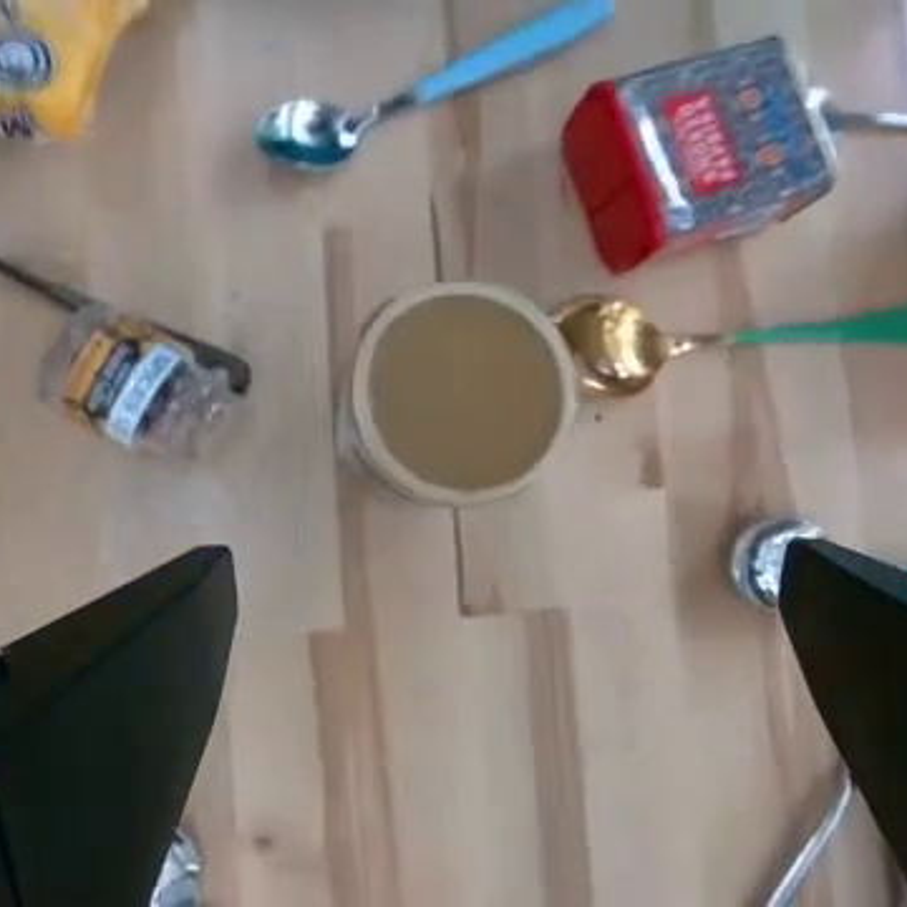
Is the spoon at (311, 129) less than 40 cm from where the fingers end? Answer yes or no.
Answer: yes
What side-to-side motion aligns the claw with the seasoning jar at (127, 379)? A rough figure will do.
Answer: It's 12 cm left.
If the end effector travels 9 cm straight along where it's pointed, does it stop short of the seasoning jar at (127, 379)? Answer yes or no.
Answer: yes
